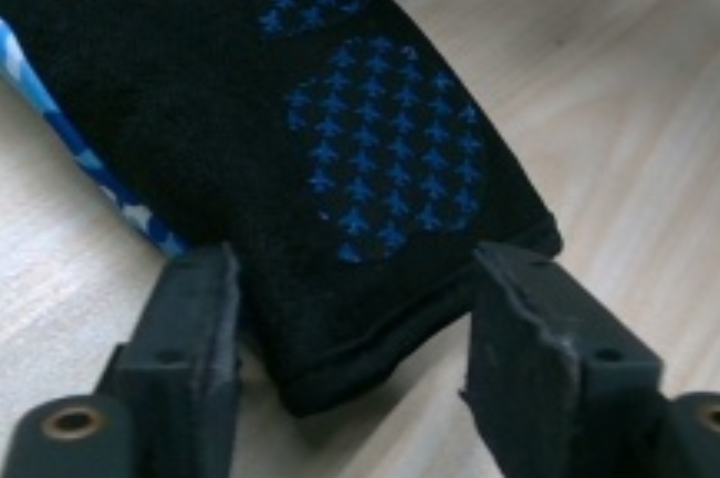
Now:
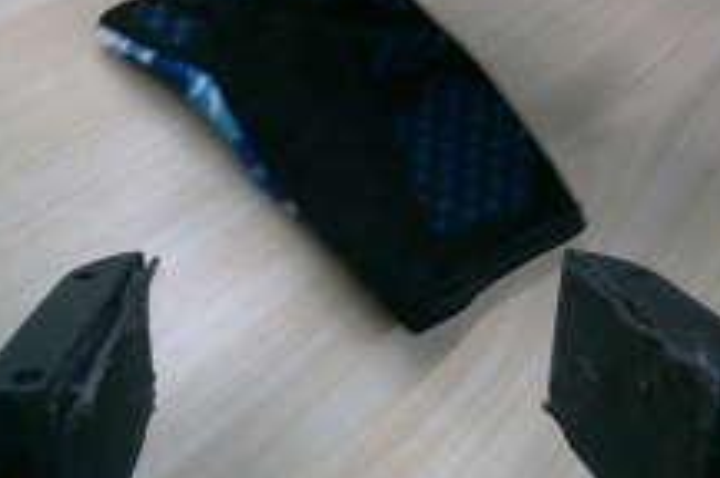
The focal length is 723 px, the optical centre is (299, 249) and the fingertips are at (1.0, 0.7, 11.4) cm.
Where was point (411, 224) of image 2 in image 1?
[306, 251]
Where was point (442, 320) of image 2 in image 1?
[347, 399]
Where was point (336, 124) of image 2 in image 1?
[198, 97]
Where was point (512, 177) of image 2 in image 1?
[456, 179]
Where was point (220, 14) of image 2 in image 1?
out of view
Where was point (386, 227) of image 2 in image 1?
[269, 254]
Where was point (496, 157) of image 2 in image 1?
[433, 151]
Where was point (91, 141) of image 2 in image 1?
out of view
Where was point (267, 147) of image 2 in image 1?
[94, 122]
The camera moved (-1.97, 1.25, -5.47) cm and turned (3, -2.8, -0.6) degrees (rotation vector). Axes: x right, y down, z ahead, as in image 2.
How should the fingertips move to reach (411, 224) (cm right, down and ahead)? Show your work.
Same point in image 1: (306, 251)
Lens distortion: small
Without the rotation = (306, 251) rotated by (-3, 2.8, 0.6) degrees = (341, 289)
Shift in x = 341 - 411 = -70 px
Pixels from centre = 341 - 299 = 42 px
Depth = (focal length * move right - pixels from centre * move ahead) / shift = (723 * (-1.97) - 42 * (-5.47)) / (-70) = (-1424.31 - (-229.74)) / (-70) = -1194.57 / (-70) = 17.1 cm
Right of the camera = (x - centre x) * depth / focal length = (411 - 299) * 17.1 / 723 = 2.6 cm
Down from the camera = (y - centre y) * depth / focal length = (224 - 249) * 17.1 / 723 = -0.6 cm
From the fingertips = (right, down, depth) - fingertips = (2.6, -0.6, 17.1) - (1.0, 0.7, 11.4) = (1.6, -1.3, 5.7) cm
Between the fingers? no
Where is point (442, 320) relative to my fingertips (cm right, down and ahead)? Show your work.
Same point in image 1: (347, 399)
Lens distortion: small
Without the rotation = (347, 399) rotated by (-3, 2.8, 0.6) degrees = (382, 440)
Shift in y = 440 - 320 = 120 px
Pixels from centre = 440 - 249 = 191 px
Depth = (focal length * move down - pixels from centre * move ahead) / shift = (723 * 1.25 - 191 * (-5.47)) / 120 = (903.75 - (-1044.77)) / 120 = 1948.52 / 120 = 16.2 cm
Right of the camera = (x - centre x) * depth / focal length = (442 - 299) * 16.2 / 723 = 3.2 cm
Down from the camera = (y - centre y) * depth / focal length = (320 - 249) * 16.2 / 723 = 1.6 cm
From the fingertips = (right, down, depth) - fingertips = (3.2, 1.6, 16.2) - (1.0, 0.7, 11.4) = (2.2, 0.9, 4.8) cm
Between the fingers? no
